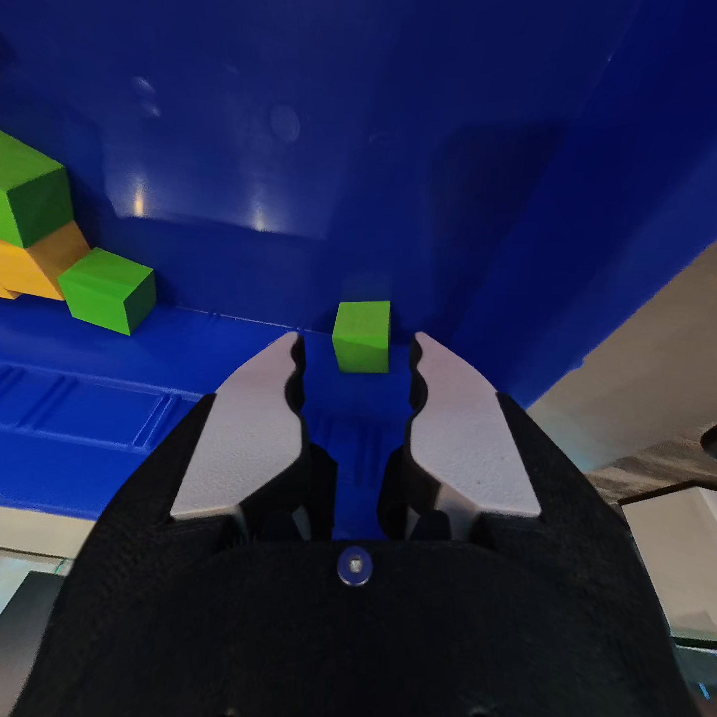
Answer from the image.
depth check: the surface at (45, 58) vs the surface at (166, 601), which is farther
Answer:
The surface at (45, 58)
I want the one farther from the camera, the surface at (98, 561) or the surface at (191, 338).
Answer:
The surface at (191, 338)
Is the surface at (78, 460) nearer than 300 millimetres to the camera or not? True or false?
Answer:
True
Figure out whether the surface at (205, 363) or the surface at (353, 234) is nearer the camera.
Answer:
The surface at (353, 234)
